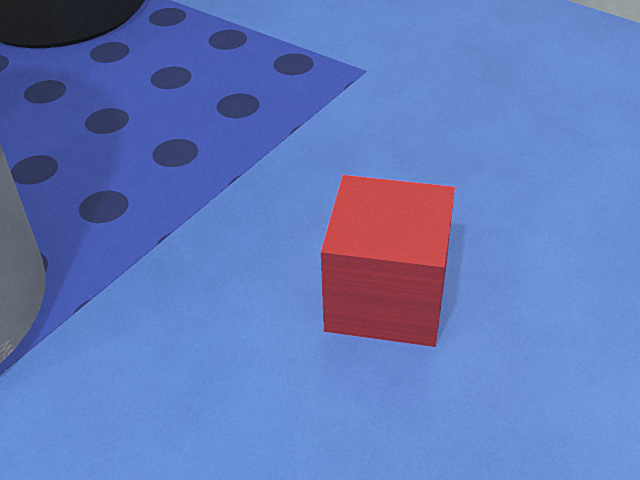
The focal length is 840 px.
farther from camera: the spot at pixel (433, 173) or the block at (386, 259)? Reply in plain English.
From the camera's viewpoint, the farther of the spot at pixel (433, 173) and the block at (386, 259) is the spot at pixel (433, 173).
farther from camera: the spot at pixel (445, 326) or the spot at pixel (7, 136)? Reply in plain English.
From the camera's viewpoint, the farther of the spot at pixel (445, 326) and the spot at pixel (7, 136) is the spot at pixel (7, 136).
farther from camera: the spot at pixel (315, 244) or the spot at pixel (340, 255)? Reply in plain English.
From the camera's viewpoint, the farther of the spot at pixel (315, 244) and the spot at pixel (340, 255) is the spot at pixel (315, 244).
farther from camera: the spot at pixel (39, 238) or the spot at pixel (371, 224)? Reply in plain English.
From the camera's viewpoint, the farther of the spot at pixel (39, 238) and the spot at pixel (371, 224) is the spot at pixel (39, 238).
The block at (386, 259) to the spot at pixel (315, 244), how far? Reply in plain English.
The block at (386, 259) and the spot at pixel (315, 244) are 0.053 m apart.
